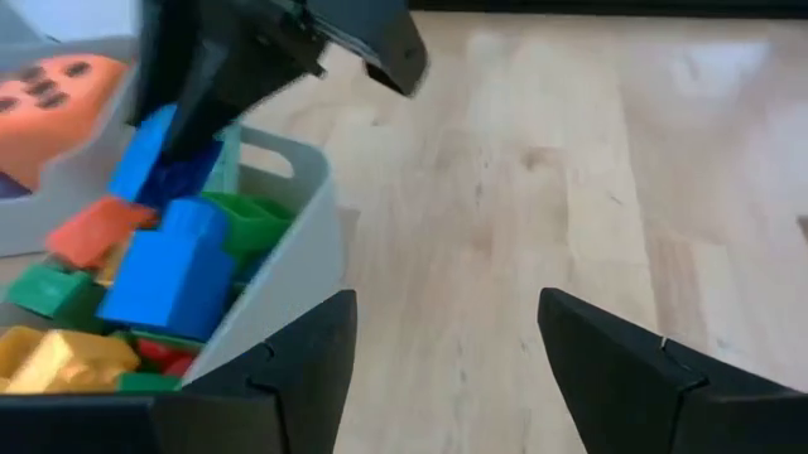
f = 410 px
Is the blue one-stud block located at (167, 295) lost if only the right half of the frame is kept?
Yes.
Which side of the photo, bottom or top, should a crop start from so that the orange block located at (102, 226) disappears before the blue one-stud block located at (167, 295)?
Top.
